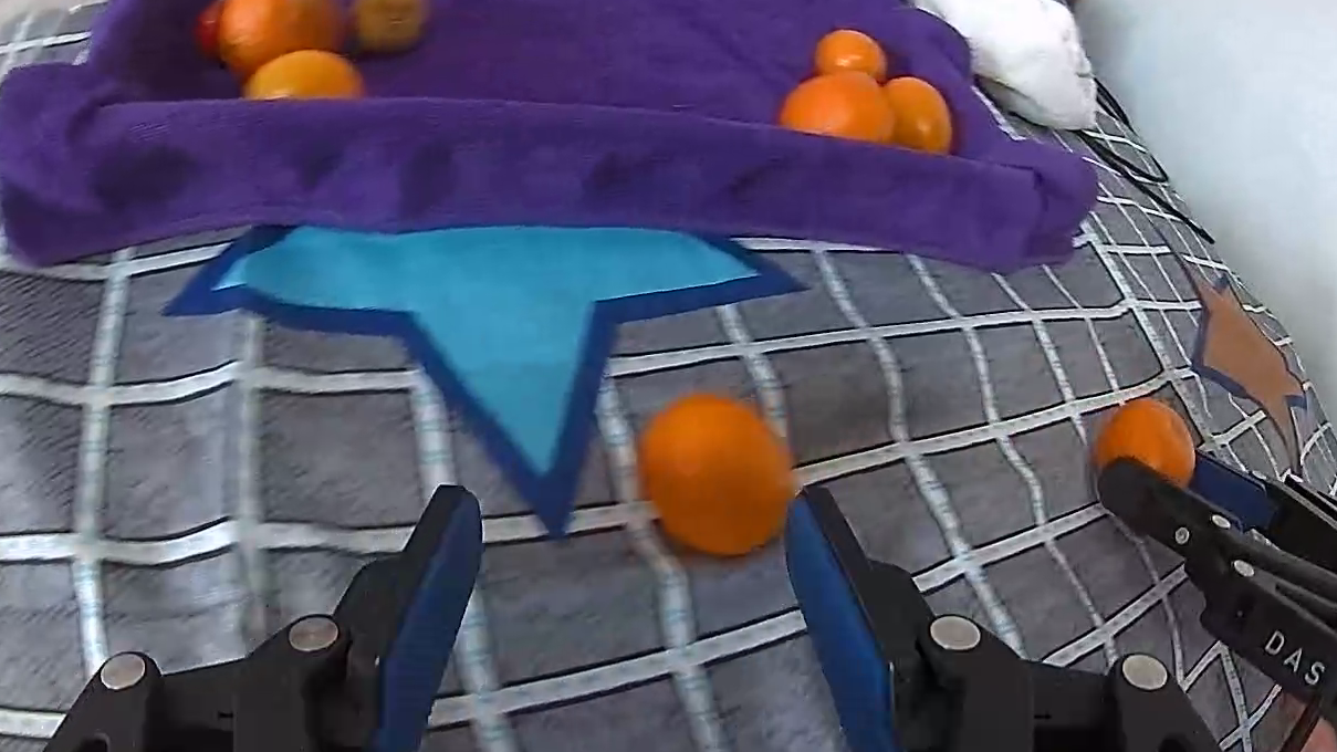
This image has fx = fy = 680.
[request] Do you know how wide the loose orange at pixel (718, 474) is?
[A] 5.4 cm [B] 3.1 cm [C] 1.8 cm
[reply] B
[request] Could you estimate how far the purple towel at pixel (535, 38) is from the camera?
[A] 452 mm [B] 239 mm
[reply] B
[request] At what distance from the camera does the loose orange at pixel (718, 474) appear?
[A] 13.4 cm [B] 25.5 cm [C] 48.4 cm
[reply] A
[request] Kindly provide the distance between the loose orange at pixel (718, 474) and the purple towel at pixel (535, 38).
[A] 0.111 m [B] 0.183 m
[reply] B
